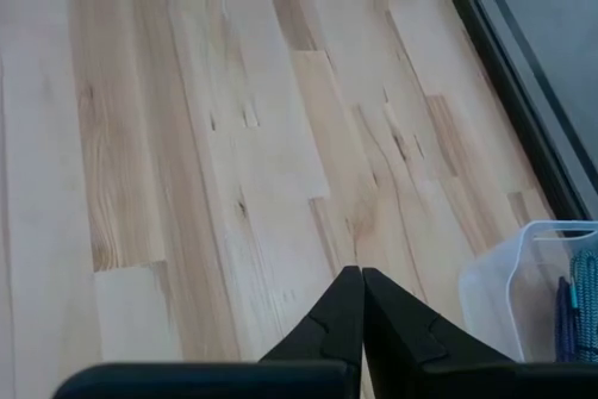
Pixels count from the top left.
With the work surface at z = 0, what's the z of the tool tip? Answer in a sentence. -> To bring its tips level with the work surface, the hand must descend 17.4 cm.
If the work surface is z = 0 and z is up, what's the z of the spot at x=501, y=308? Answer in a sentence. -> The spot at x=501, y=308 is 4.6 cm above the work surface.
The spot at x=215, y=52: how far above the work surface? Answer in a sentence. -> Measured up from the work surface, the spot at x=215, y=52 is at 0.0 cm.
